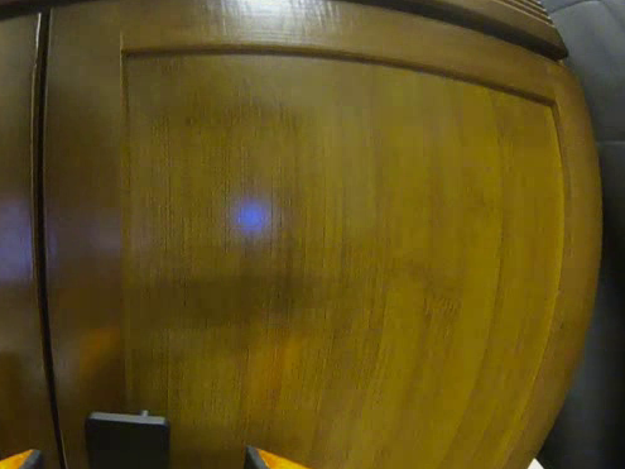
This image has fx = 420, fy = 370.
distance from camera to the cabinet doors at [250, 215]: 134 mm
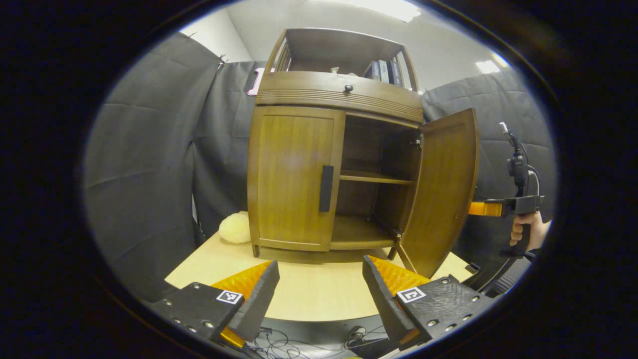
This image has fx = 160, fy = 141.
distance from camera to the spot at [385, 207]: 738 mm
